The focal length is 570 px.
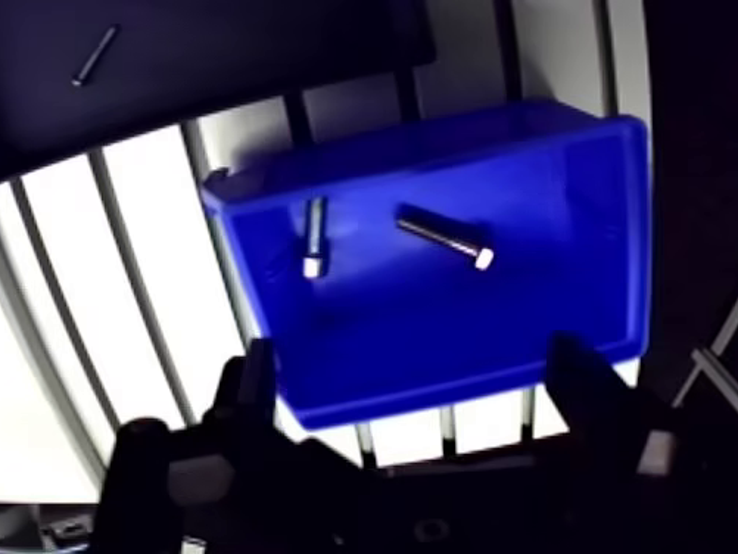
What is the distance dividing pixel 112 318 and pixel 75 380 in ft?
0.184

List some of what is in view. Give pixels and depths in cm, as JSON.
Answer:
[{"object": "blue bin", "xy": [427, 339], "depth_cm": 25.6}, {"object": "black tray", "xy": [208, 59], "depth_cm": 22.5}, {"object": "silver bolt", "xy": [442, 236], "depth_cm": 26.1}]

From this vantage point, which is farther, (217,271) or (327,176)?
(217,271)

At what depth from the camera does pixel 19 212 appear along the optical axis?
253 millimetres

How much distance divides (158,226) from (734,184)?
1.457 metres

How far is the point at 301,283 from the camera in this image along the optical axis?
0.274 m

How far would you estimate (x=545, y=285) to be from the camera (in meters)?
0.263

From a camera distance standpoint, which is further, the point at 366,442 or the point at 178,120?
the point at 366,442

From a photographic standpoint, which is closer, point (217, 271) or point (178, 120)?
point (178, 120)

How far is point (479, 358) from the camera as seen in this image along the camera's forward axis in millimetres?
236

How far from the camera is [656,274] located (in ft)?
4.391

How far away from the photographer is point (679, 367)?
4.919ft

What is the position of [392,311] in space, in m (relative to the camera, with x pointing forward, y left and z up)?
(0.278, -0.012, -0.017)

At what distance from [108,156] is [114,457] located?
0.607 ft

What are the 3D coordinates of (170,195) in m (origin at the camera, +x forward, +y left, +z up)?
(0.256, 0.094, 0.039)

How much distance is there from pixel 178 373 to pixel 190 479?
7.92 inches

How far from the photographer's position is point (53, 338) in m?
0.287

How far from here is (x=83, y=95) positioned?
225 millimetres
